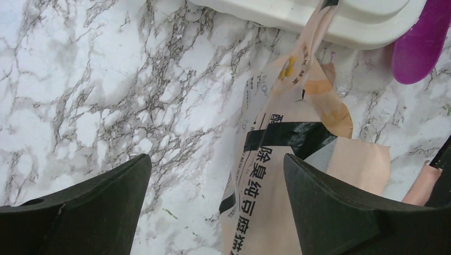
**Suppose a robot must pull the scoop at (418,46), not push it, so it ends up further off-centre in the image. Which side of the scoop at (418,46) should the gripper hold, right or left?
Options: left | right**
right

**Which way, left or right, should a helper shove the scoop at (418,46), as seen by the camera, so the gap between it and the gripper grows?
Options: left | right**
right

